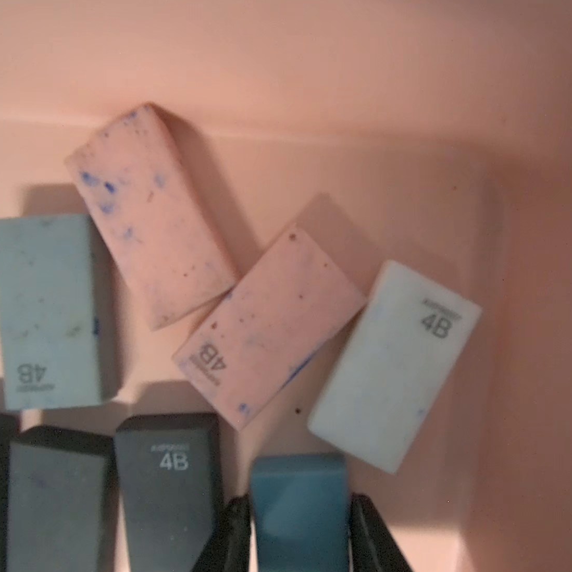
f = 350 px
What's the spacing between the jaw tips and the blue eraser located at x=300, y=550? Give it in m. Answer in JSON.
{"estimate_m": 0.010}
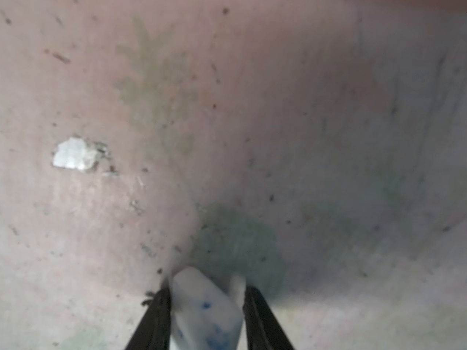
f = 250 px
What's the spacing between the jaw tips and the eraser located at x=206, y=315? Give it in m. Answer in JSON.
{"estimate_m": 0.016}
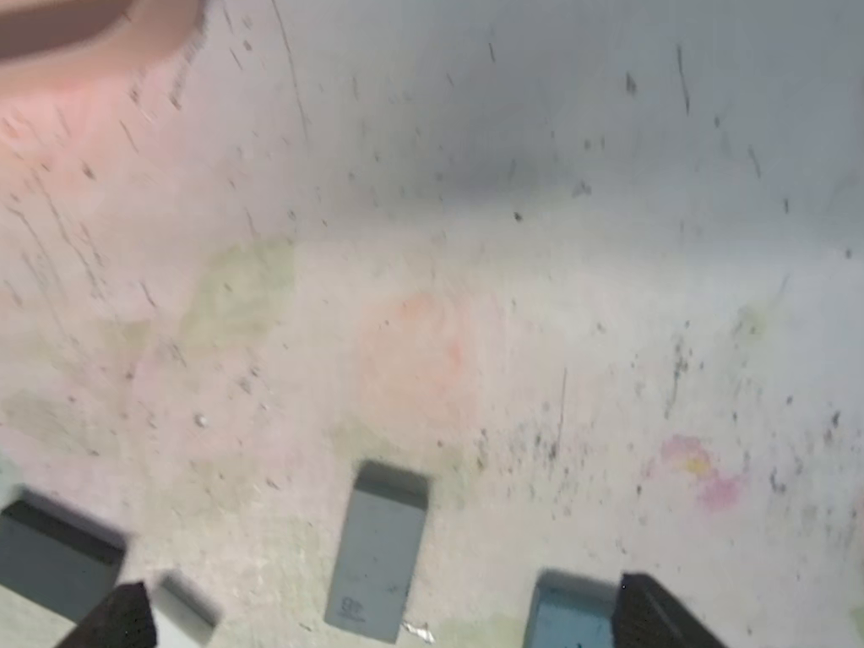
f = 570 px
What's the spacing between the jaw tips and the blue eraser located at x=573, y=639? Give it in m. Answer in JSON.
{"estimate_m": 0.121}
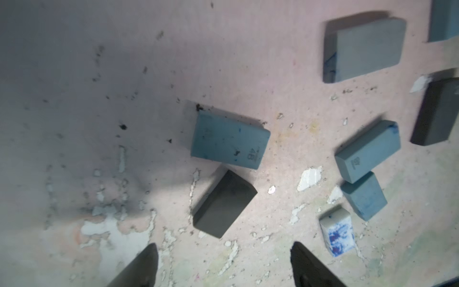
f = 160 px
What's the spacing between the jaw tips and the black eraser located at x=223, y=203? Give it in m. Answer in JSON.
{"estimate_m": 0.023}
